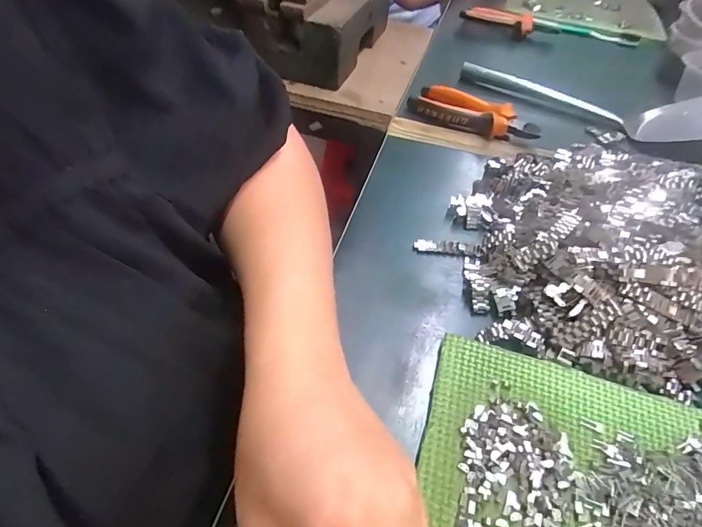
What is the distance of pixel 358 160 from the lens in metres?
0.563

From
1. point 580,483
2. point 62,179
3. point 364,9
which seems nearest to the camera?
point 62,179

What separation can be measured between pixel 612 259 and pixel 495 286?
84 millimetres

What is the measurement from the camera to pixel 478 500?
229 millimetres

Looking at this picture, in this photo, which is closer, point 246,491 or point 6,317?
point 6,317

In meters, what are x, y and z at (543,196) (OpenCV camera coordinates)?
(0.171, -0.059, 0.379)

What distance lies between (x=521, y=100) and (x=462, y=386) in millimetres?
448

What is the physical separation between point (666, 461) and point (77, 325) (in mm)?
316

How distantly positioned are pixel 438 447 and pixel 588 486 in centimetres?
8.3

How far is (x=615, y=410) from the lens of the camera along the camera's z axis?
0.271m

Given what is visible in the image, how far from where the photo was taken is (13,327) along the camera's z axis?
15.1 cm

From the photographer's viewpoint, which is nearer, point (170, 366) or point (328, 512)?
point (328, 512)

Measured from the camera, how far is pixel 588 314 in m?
0.295

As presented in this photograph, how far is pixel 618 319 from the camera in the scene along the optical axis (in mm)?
294

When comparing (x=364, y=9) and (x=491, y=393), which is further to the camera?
(x=364, y=9)

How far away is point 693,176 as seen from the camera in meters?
0.390

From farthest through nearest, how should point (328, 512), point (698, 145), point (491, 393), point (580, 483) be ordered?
point (698, 145), point (491, 393), point (580, 483), point (328, 512)

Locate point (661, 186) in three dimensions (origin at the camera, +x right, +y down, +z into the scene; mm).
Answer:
(271, -67, 373)

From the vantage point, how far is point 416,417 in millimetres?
270

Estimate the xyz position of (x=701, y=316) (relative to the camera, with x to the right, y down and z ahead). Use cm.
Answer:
(25.2, 3.8, 30.7)

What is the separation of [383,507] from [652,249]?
287 millimetres

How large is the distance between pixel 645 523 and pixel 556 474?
0.047 metres

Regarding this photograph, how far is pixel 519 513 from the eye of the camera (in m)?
0.227
